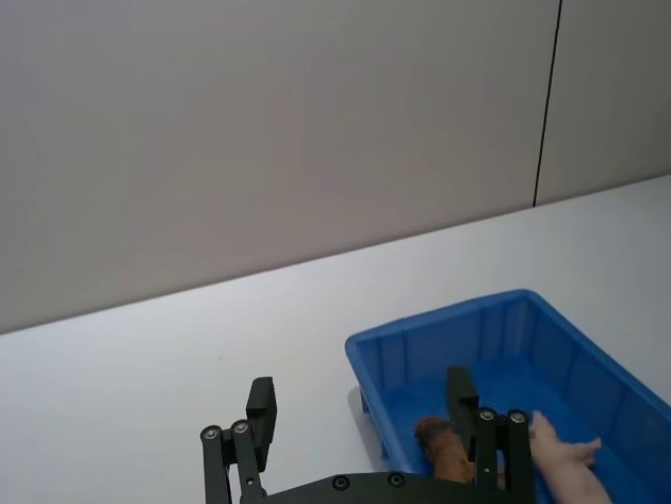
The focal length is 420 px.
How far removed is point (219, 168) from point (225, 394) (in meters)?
0.254

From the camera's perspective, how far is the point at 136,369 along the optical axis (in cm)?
42.2

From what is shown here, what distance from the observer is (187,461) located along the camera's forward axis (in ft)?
1.106

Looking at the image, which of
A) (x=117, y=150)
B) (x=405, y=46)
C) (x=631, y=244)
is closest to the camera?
(x=117, y=150)

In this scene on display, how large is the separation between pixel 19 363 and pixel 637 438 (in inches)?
21.82

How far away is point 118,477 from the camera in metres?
0.328

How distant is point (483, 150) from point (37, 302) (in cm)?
60.1

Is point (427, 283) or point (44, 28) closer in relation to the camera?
point (44, 28)

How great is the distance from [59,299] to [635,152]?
85.4 centimetres

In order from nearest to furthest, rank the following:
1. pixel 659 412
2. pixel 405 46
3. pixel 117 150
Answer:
pixel 659 412 → pixel 117 150 → pixel 405 46

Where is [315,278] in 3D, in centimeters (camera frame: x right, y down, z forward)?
(-2.5, 3.4, 53.7)

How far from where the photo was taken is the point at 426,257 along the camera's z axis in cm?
55.8

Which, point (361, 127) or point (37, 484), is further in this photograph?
point (361, 127)

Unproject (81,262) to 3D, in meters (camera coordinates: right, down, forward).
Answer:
(-0.299, 0.012, 0.492)

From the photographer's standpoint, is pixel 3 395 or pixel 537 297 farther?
pixel 3 395

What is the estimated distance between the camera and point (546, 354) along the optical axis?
351 mm

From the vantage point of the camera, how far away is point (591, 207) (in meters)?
0.634

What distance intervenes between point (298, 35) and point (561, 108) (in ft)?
1.267

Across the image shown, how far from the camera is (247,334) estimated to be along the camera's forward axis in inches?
18.05

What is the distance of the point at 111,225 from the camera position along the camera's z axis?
0.483m

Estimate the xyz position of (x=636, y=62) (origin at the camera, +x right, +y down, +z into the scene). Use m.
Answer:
(0.427, -0.269, 0.583)

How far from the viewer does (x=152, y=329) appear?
47.3 cm

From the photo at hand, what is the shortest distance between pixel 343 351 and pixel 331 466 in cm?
12.0
